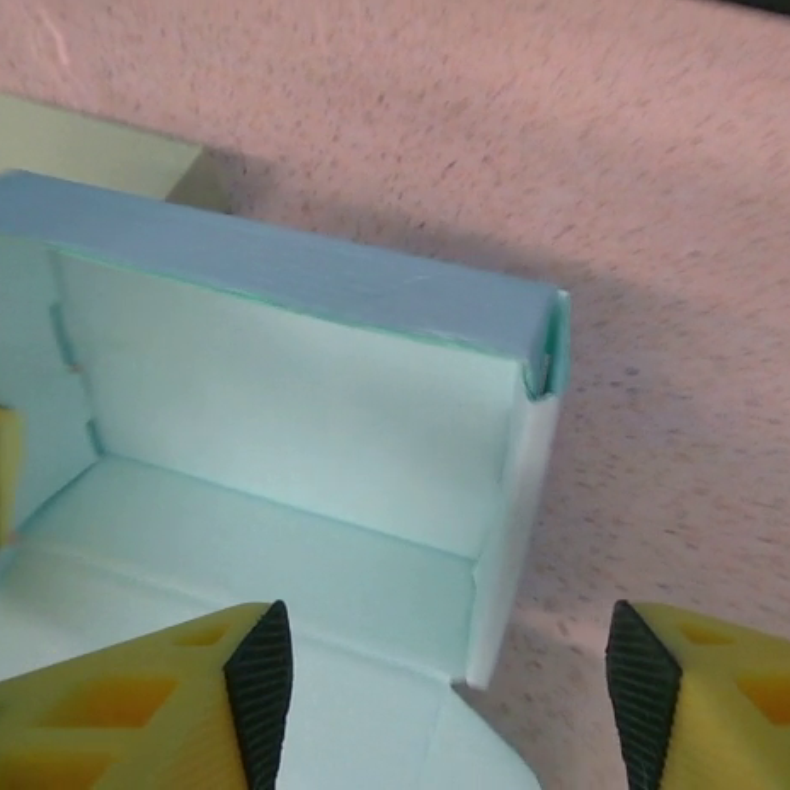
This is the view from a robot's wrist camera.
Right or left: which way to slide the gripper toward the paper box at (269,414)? left
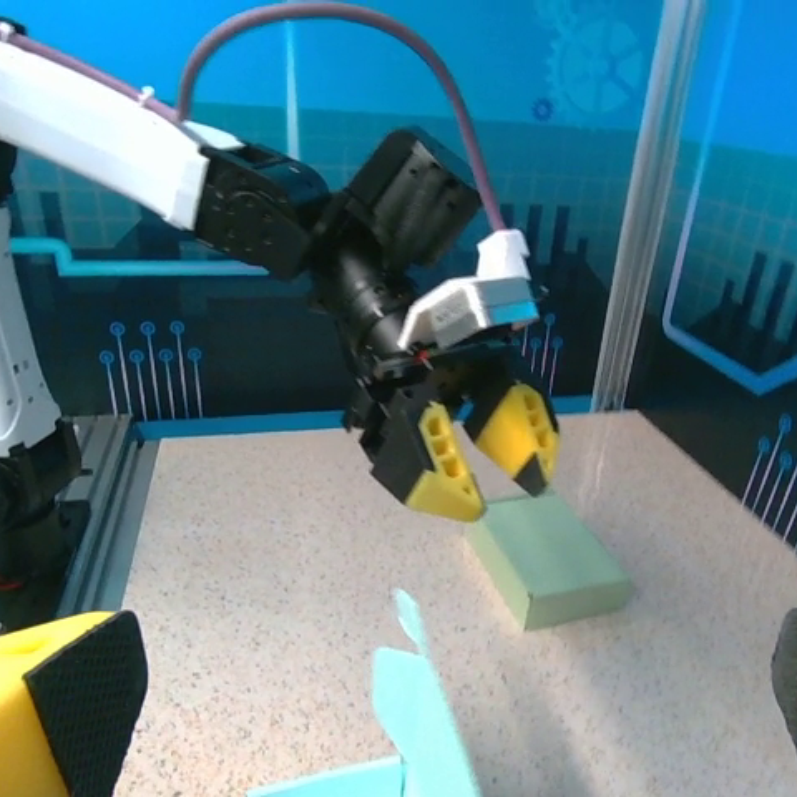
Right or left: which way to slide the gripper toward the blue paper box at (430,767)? left
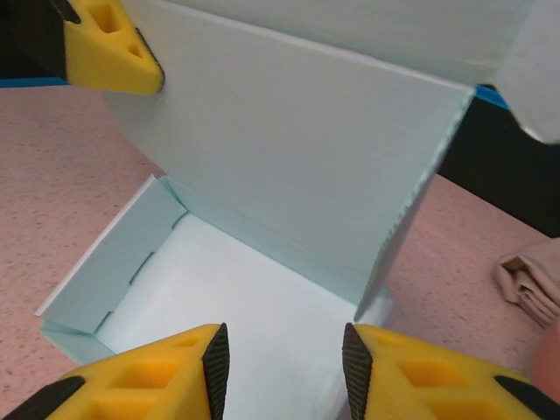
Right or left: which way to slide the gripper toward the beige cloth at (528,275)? right
